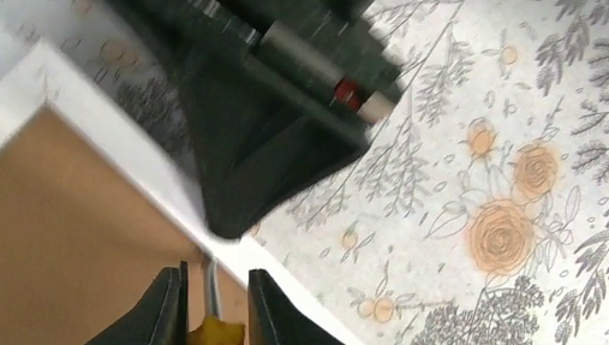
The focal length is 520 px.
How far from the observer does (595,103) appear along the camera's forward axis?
0.32m

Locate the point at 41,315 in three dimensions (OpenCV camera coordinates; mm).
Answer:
(-108, 59, 196)

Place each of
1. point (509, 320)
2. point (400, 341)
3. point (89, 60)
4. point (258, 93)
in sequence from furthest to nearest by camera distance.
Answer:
1. point (509, 320)
2. point (400, 341)
3. point (89, 60)
4. point (258, 93)

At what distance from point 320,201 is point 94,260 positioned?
0.11 meters

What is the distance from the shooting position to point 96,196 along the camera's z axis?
0.671 ft

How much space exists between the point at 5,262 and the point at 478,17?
260mm

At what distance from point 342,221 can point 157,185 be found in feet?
0.32

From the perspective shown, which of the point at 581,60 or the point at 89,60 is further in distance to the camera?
the point at 581,60

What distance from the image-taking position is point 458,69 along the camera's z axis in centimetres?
28.7

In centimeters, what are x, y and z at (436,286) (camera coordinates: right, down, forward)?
(6.9, 6.1, 28.2)

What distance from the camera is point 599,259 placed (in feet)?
1.04

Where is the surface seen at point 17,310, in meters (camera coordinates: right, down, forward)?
(-0.117, 0.056, 0.192)

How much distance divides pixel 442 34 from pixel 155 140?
0.16m

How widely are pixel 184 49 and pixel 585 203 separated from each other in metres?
0.26

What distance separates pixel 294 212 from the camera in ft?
0.84

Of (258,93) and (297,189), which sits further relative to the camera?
(297,189)

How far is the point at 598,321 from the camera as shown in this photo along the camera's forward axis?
0.32 m

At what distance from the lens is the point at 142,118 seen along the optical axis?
23.2 centimetres

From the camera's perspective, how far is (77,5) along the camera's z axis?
223 mm

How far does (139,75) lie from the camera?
0.760 feet

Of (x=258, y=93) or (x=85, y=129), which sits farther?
(x=85, y=129)

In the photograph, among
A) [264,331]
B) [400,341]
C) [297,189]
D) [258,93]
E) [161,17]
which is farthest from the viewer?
[400,341]
